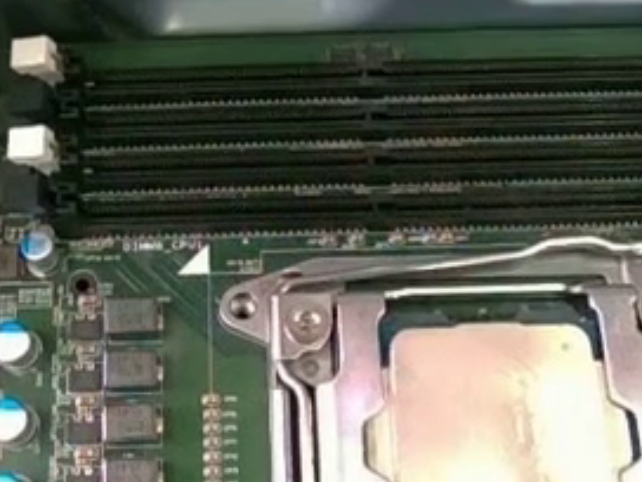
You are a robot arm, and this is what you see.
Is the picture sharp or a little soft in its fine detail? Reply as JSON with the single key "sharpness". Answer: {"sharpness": "a little soft"}
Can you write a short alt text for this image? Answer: A green circuit board with a row of dark memory slots above a processor held in a metal frame.
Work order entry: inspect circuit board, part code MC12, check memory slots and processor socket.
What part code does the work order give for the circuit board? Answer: The part code given is MC12.
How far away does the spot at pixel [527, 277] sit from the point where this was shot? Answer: 19.1 cm
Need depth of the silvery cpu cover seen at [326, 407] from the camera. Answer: 17.6 cm
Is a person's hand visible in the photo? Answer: No, there is no hand in view.
